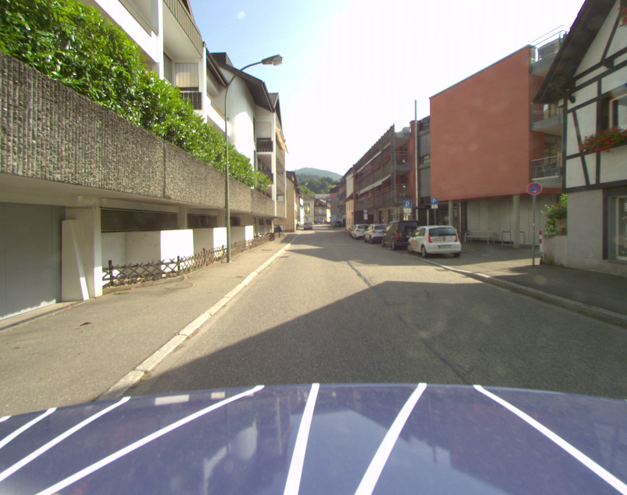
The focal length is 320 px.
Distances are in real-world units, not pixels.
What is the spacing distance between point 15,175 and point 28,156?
294 millimetres

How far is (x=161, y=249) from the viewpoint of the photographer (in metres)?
8.64

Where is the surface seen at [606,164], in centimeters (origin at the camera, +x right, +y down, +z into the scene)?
(764, -218, 804)

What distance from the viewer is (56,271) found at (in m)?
6.82

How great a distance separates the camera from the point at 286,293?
7773 millimetres

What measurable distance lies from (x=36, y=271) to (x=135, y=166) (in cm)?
297

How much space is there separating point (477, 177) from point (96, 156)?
1955cm

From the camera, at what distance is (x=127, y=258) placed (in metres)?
8.51

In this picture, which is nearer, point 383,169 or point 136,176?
point 136,176

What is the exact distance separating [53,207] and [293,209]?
1811 inches

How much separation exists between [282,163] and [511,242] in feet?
71.9

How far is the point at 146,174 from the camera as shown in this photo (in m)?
6.39

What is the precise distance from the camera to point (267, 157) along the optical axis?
94.0 ft

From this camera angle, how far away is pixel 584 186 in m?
8.78

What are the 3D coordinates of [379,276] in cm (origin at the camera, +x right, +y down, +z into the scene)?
(202, 88, 972)

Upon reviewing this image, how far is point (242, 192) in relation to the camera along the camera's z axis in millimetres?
14756

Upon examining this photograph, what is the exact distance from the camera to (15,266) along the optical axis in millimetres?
5902

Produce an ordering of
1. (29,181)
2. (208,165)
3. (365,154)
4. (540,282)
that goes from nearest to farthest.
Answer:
(29,181)
(540,282)
(208,165)
(365,154)

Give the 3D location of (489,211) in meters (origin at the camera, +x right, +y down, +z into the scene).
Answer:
(11.97, -2.46, 21.23)

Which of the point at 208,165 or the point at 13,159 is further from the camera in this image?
the point at 208,165

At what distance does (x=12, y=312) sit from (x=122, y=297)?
1.95 metres

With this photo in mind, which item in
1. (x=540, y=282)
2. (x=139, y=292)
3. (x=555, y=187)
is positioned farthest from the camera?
(x=555, y=187)

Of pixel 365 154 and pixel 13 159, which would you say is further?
pixel 365 154
